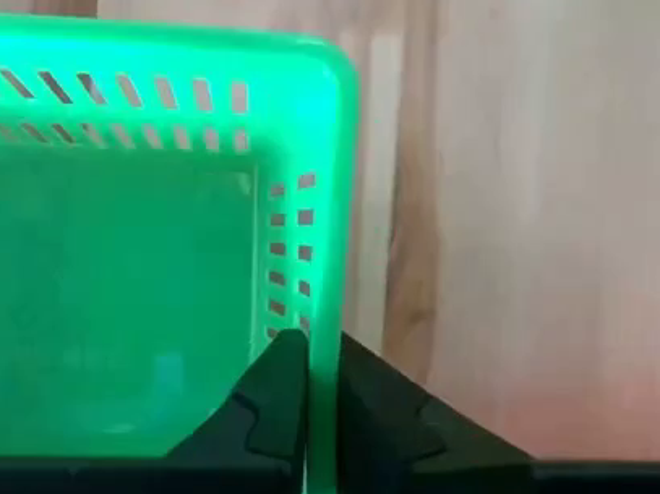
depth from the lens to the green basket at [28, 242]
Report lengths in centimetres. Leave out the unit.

13.3

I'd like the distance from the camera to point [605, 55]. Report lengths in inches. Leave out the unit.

6.7

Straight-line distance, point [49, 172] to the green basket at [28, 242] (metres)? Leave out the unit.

0.020

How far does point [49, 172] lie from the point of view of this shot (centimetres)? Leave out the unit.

13.4

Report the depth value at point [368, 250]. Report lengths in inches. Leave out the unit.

6.0

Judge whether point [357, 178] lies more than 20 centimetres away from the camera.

nope

